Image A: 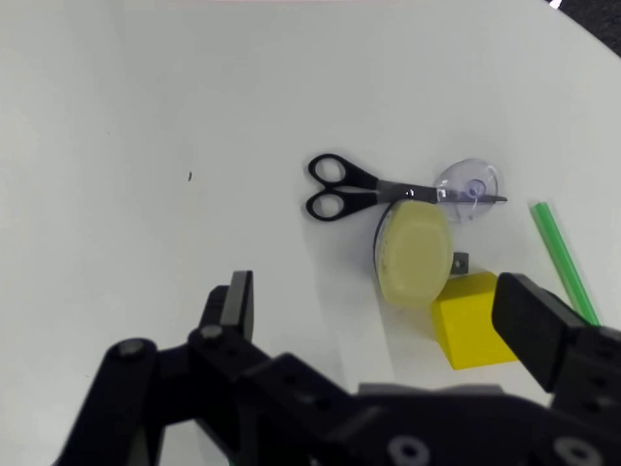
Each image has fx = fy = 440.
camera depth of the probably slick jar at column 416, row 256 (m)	0.28
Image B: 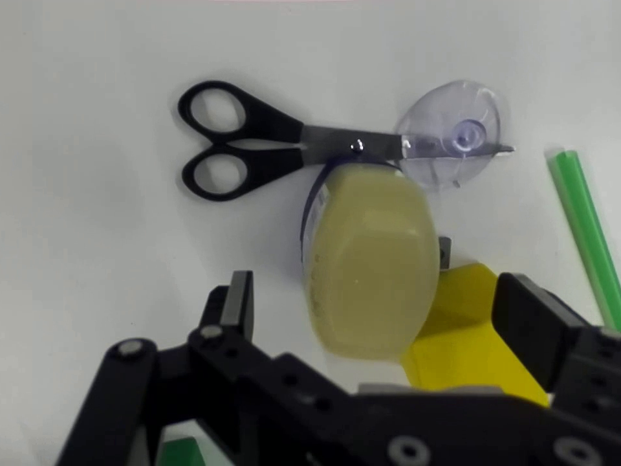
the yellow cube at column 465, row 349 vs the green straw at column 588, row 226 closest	yellow cube
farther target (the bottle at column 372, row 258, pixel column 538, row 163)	pixel column 538, row 163
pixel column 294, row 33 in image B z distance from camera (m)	0.18
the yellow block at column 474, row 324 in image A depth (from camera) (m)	0.30
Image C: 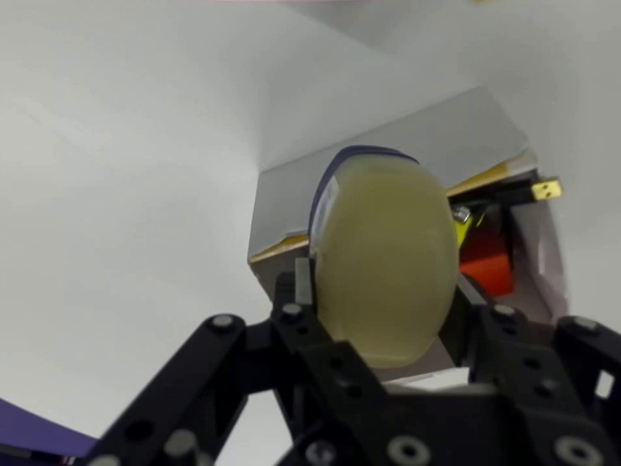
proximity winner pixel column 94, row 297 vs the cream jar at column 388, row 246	cream jar at column 388, row 246
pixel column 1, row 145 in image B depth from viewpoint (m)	0.19
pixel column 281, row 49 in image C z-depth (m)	0.29
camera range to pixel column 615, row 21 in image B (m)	0.19
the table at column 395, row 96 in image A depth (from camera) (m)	0.33
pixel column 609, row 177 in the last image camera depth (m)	0.36
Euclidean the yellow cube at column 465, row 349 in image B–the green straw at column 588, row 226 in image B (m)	0.09
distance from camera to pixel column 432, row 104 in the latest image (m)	0.32
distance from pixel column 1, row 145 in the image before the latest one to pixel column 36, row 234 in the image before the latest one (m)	0.04
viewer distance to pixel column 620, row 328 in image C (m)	0.49
